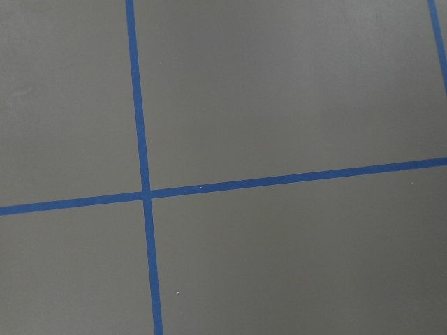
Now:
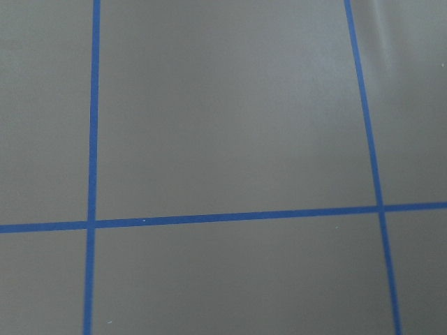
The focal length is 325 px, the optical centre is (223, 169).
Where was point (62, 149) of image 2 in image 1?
[108, 117]
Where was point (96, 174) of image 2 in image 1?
[146, 142]
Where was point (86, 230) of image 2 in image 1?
[142, 201]
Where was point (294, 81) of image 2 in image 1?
[354, 20]
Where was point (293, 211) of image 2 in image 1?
[362, 168]
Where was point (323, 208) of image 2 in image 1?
[395, 162]
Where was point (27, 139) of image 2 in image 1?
[71, 110]
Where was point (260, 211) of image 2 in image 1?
[324, 171]
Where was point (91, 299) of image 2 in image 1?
[154, 270]
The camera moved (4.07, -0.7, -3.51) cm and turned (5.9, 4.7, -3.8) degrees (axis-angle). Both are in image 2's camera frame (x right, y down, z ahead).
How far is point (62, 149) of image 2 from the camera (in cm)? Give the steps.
Match in image 1: (108, 117)
Lens distortion: small
Without the rotation = (108, 117) rotated by (-5.9, -4.7, 3.8) degrees = (81, 141)
Disparity in x = 81 - 62 = 19 px
Pixels from centre = 81 - 223 = -142 px
Depth = (focal length * move right - pixels from centre * move ahead) / disparity = (325 * 4.07 - (-142) * (-3.51)) / 19 = (1322.75 - 498.42) / 19 = 824.33 / 19 = 43.4 cm
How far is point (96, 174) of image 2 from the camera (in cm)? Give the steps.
Match in image 1: (146, 142)
Lens distortion: small
Without the rotation = (146, 142) rotated by (-5.9, -4.7, 3.8) degrees = (118, 169)
Disparity in x = 118 - 96 = 22 px
Pixels from centre = 118 - 223 = -105 px
Depth = (focal length * move right - pixels from centre * move ahead) / disparity = (325 * 4.07 - (-105) * (-3.51)) / 22 = (1322.75 - 368.55) / 22 = 954.2 / 22 = 43.4 cm
